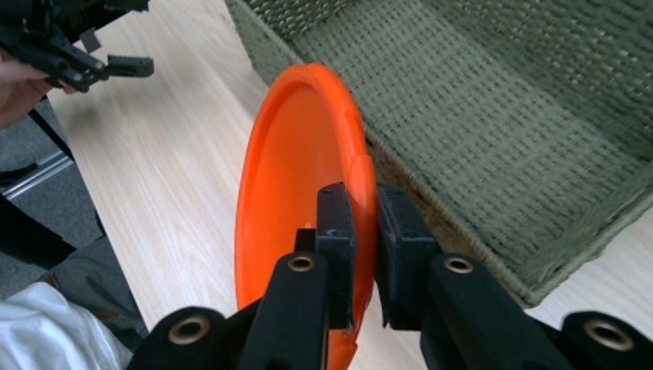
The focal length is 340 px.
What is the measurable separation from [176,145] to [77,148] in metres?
0.137

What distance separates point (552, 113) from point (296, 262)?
15.14 inches

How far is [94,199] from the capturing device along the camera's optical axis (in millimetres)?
391

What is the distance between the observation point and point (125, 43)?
491 millimetres

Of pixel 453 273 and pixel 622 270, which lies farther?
pixel 622 270

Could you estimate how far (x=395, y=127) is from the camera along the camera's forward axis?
14.56 inches

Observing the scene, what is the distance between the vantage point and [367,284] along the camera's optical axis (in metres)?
0.089

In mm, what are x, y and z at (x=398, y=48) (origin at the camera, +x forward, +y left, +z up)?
(412, -89, 168)

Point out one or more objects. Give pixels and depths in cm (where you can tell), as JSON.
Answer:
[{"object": "olive woven basket", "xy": [492, 114], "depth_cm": 36.1}, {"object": "plate", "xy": [296, 165]}]

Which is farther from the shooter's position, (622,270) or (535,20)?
(535,20)

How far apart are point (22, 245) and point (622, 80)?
0.811m

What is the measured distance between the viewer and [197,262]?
0.344 m

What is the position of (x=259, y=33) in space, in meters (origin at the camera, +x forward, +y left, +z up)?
(0.318, 0.063, 0.145)

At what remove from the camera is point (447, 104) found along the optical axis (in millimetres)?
373

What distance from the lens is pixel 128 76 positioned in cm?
33.9

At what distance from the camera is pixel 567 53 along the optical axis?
0.345 metres

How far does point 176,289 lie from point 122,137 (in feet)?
0.703

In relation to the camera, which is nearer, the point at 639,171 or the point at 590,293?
the point at 590,293
